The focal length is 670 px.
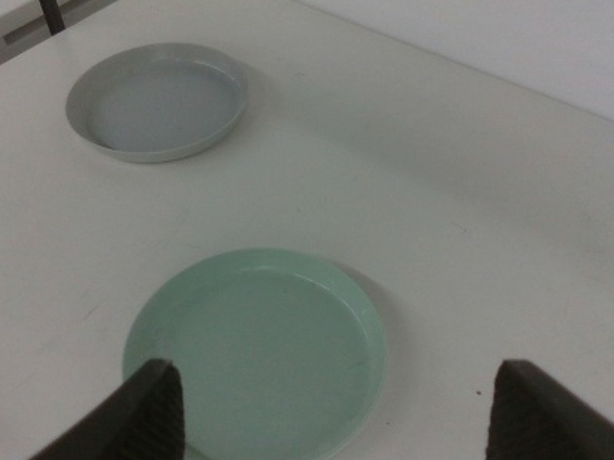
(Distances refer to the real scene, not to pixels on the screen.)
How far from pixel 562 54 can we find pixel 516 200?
169 millimetres

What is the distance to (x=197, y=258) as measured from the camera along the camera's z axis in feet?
1.859

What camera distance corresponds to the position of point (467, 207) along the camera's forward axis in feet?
1.909

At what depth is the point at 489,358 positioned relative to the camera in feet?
1.605

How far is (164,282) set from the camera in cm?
55.1

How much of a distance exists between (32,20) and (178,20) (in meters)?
0.203

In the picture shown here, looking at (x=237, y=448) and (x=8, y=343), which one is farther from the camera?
(x=8, y=343)

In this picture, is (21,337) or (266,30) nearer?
(21,337)

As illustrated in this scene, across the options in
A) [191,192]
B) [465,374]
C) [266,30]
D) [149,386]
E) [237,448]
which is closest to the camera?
[149,386]

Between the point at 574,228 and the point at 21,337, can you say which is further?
the point at 574,228

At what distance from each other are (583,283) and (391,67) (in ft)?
1.025

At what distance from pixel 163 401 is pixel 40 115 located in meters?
0.669

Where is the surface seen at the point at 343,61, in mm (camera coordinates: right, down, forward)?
(39, -182, 727)

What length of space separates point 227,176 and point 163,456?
53.3 centimetres

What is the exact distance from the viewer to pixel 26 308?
54.2 centimetres

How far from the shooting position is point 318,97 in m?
0.690

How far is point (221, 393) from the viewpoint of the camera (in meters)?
0.478

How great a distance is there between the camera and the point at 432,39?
734mm

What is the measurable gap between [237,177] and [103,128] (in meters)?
0.161

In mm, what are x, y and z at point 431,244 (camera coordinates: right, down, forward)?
(103, 12, 558)

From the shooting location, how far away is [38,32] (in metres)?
0.872

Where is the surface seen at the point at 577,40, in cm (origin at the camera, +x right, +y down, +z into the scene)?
(25.2, -17.7, 63.2)

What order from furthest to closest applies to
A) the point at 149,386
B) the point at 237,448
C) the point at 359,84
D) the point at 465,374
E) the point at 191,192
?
the point at 359,84 > the point at 191,192 > the point at 465,374 > the point at 237,448 > the point at 149,386
